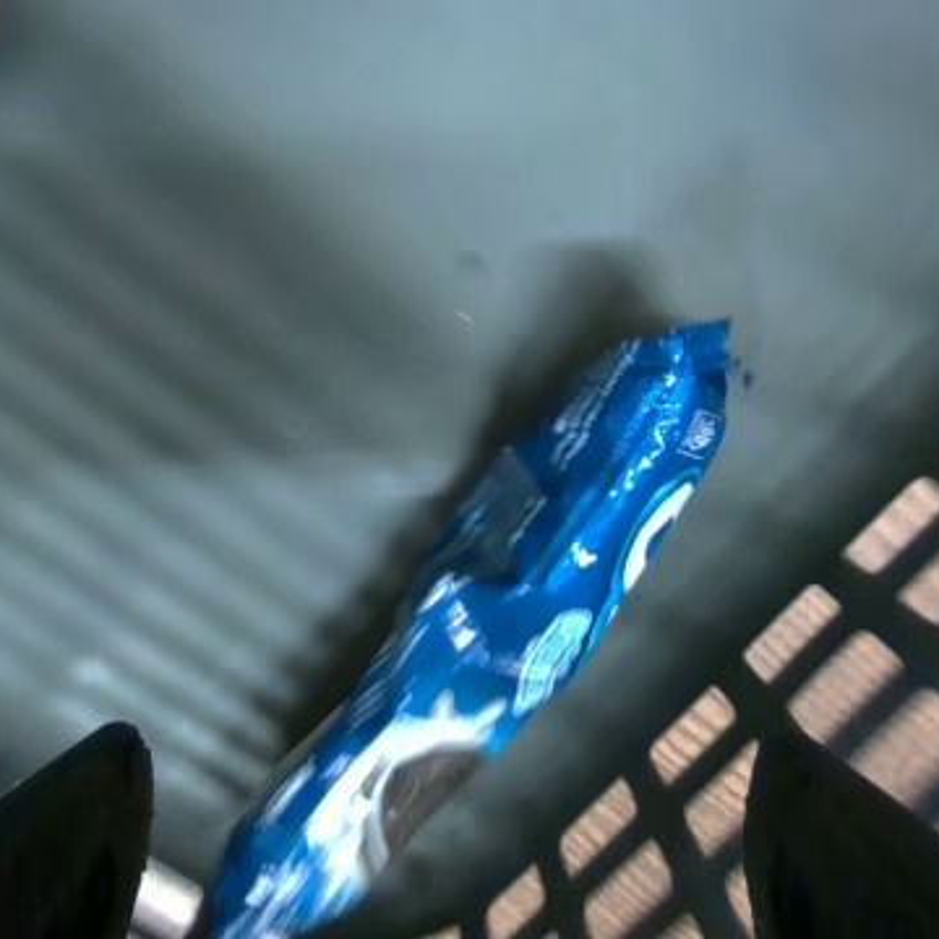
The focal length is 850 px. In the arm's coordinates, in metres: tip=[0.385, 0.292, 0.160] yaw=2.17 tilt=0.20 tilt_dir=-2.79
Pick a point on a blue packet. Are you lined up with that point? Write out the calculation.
Blue packet: pixel (546, 546)
Spot straight below the gripper: (407, 468)
Offset right in the picture ≈ 0.028 m
Offset up in the picture ≈ -0.003 m
Picture right, in the arm's axes = (cos(yaw), sin(yaw)) = (cos(2.17), sin(2.17)) = (-0.564, 0.826)
Picture up, in the arm's axes = (-sin(yaw), cos(yaw)) = (-0.826, -0.564)
Move = offset right × picture right + offset up × picture up = 0.028 × (-0.564, 0.826) + (-0.003) × (-0.826, -0.564) = (-0.013, 0.025) m
Goal = tip + move = (0.385, 0.292) + (-0.013, 0.025) = (0.372, 0.317) m
Distance to move = √((-0.013)² + 0.025²) = 0.028 m
Lined up (within 0.02 m)? 0.028 ≥ 0.02, so no
